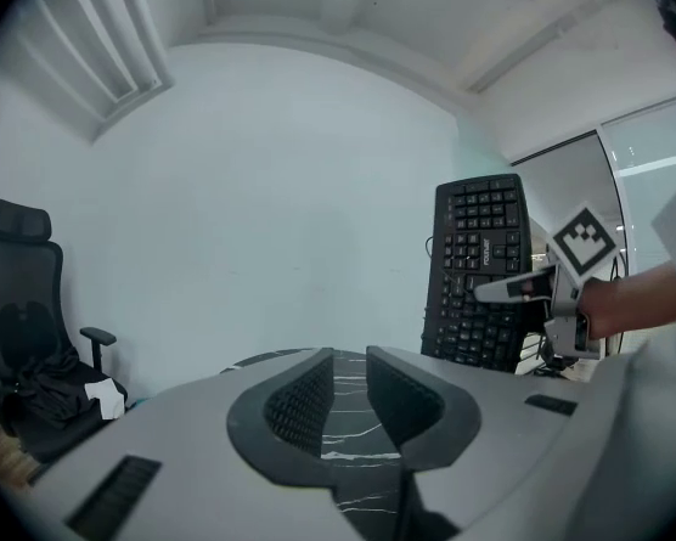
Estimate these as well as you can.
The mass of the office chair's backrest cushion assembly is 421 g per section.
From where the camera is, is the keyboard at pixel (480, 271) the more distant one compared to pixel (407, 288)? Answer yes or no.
no
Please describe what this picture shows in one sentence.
A wide-angle view from a gripper camera shows a black keyboard held upright on the right by another gripping device bearing a square black-and-white marker, with a black office chair on the left and a plain pale wall behind.
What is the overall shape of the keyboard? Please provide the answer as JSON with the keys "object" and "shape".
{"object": "keyboard", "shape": "rectangular"}
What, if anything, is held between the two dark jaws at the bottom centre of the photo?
Nothing is visible between them.
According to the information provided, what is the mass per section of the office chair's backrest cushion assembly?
421 g per section
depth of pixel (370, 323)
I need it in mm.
Pixel (370, 323) lies at roughly 886 millimeters from the camera.
